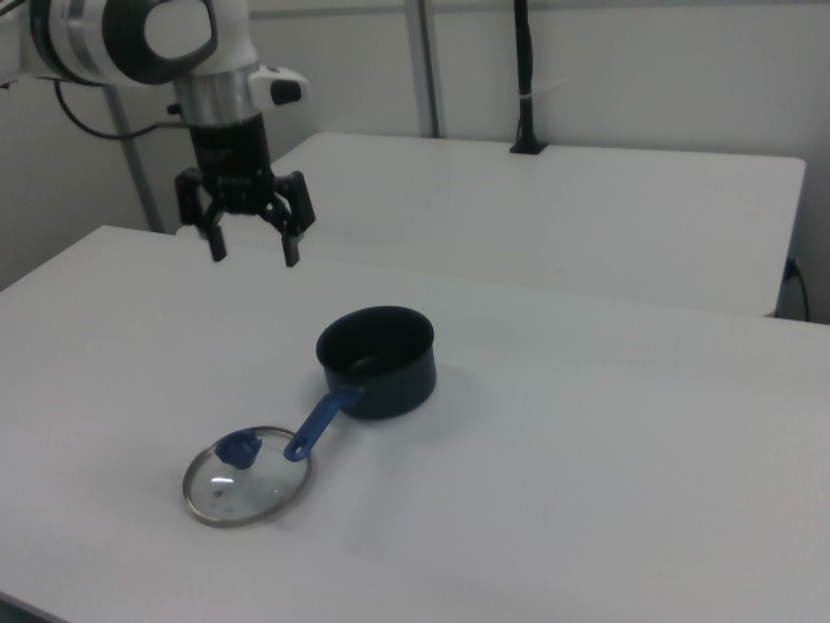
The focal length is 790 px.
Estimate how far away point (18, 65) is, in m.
0.691
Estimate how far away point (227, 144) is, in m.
0.783
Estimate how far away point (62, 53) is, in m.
0.680
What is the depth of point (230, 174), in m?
0.798
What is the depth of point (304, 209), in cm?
84.4
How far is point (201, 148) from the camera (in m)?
0.791
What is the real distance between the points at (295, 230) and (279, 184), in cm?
5.2
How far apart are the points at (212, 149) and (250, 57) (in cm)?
9.8
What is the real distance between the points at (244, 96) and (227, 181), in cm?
10.2
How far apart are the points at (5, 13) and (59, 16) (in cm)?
5.4
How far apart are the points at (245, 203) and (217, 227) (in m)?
0.077
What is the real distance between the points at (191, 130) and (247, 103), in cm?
7.2
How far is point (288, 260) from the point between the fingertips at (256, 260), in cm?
4.9
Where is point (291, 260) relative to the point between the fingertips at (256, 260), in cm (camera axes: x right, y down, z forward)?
4.4, 0.2, -2.7
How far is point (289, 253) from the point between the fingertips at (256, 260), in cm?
5.3
